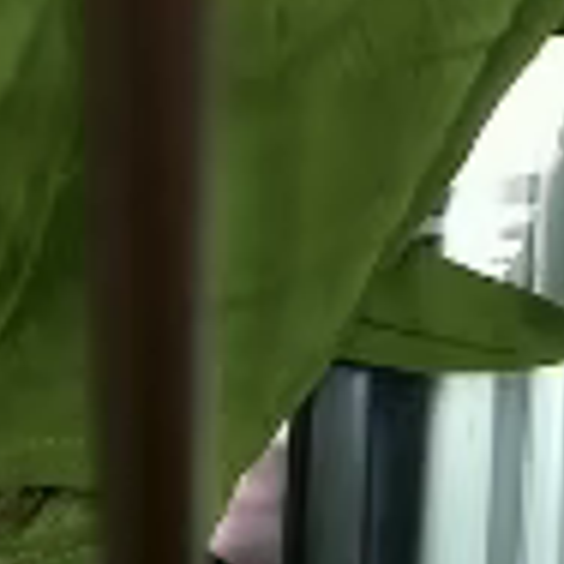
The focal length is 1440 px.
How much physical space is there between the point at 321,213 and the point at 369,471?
0.063 m

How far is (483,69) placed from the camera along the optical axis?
277 mm

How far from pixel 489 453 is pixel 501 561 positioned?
0.075 feet

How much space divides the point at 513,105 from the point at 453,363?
0.184 feet

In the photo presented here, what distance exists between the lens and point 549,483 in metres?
0.308

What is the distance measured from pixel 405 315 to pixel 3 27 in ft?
0.427

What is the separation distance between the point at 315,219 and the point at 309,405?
4.9 centimetres

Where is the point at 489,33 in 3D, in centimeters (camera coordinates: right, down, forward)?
(3.6, -4.4, 26.2)

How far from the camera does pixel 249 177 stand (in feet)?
0.807

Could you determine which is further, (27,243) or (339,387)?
(339,387)

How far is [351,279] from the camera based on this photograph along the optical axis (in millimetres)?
265

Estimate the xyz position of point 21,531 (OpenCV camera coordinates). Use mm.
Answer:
(-46, 44, 250)

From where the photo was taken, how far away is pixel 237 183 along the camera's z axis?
245mm

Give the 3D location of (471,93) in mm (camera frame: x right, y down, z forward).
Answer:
(35, -35, 275)

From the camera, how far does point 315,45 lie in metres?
0.243

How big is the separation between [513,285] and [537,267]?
0.039ft

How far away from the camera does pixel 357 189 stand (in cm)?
25.9

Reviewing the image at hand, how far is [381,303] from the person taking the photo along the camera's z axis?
28.8cm

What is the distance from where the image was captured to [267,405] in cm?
26.6

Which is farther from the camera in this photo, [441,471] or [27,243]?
[441,471]

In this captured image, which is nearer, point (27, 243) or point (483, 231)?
point (27, 243)
